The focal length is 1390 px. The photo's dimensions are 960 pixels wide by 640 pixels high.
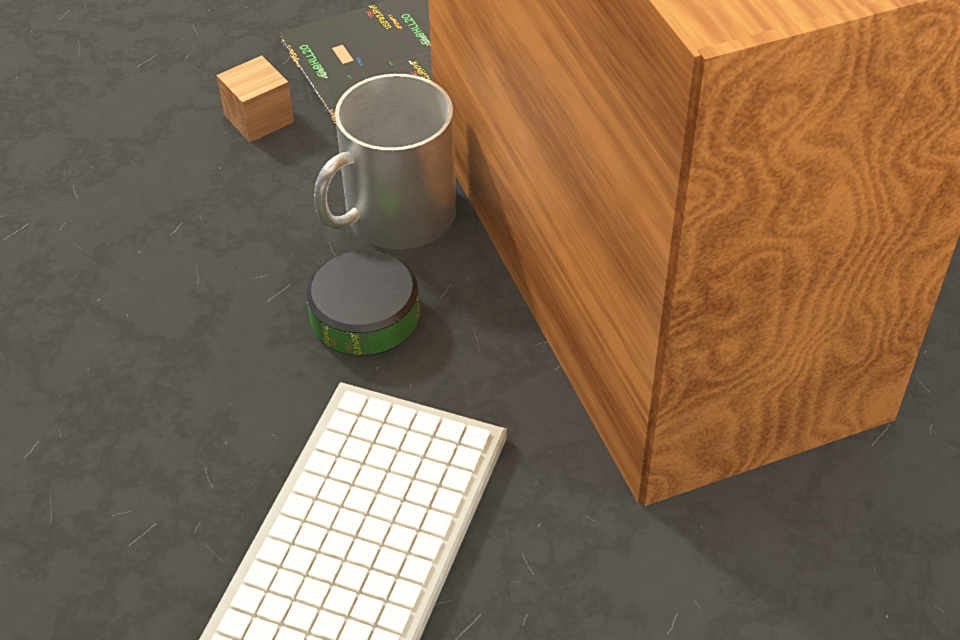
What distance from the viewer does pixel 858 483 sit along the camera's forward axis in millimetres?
973

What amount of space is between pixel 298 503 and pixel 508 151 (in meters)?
0.296

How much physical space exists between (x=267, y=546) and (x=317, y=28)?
0.576 m

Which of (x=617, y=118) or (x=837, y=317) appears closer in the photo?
(x=617, y=118)

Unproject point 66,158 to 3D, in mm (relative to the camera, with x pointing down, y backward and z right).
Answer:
(-140, -1209, -360)

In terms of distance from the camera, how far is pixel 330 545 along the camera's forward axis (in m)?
0.925

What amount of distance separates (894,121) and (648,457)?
0.283 meters

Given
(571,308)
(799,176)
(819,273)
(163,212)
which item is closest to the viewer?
(799,176)

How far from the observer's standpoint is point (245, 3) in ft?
4.448

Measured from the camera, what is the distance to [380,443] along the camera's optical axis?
98.2cm

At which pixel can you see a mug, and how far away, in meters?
(397, 178), 1.072 meters

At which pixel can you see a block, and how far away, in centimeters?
(255,98), 119.3 centimeters

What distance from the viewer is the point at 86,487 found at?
0.979m

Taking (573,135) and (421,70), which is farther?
(421,70)

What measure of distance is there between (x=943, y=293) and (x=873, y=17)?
44.7 centimetres

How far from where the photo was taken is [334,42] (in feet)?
4.259

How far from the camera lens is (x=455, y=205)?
3.768 feet

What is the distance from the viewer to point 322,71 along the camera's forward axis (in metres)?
1.270

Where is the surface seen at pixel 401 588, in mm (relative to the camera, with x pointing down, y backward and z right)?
(174, -903, -51)
